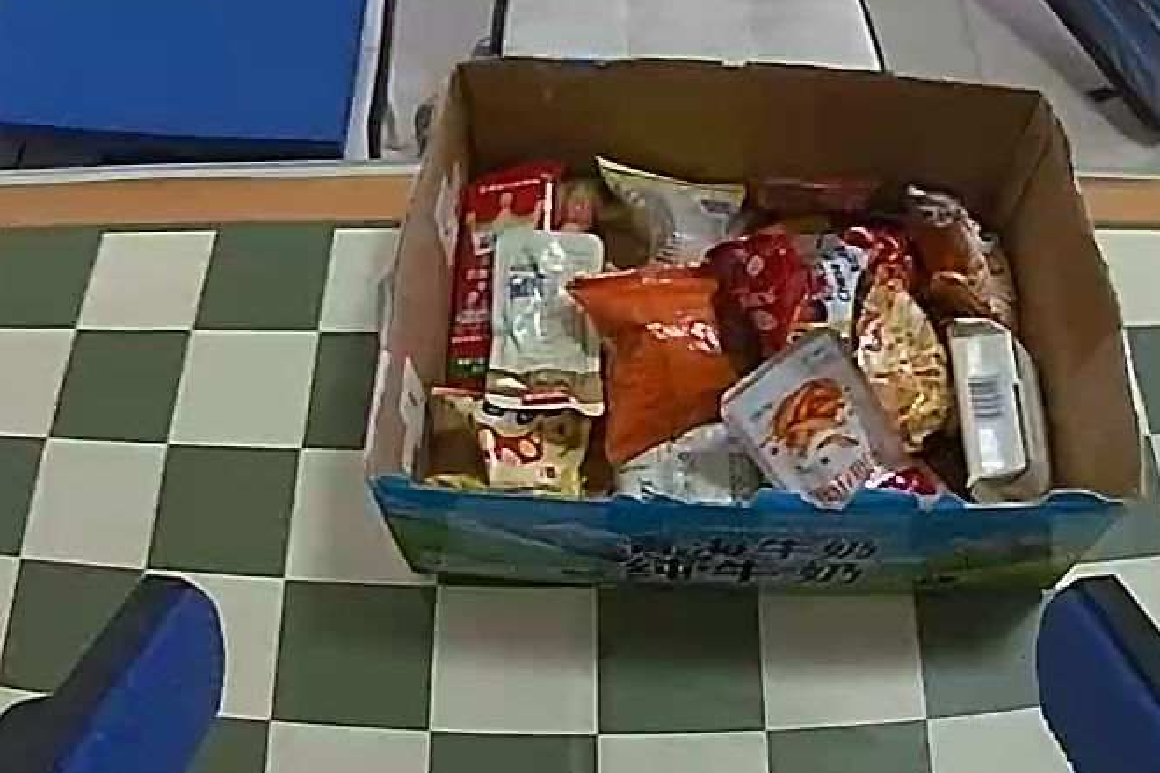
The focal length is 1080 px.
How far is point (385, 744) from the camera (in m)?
0.459
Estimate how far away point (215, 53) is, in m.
1.007
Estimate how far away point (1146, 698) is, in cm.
9.4
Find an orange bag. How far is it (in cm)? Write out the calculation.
Position in the image: (670, 364)
Endpoints: (637, 269), (675, 435)
Size in pixels = √((675 − 637)² + (435 − 269)²) = 170 px
True size ≈ 8.3 cm
Depth = focal length × true size ÷ size in pixels = 1080 × 8.3 ÷ 170 = 52.7 cm
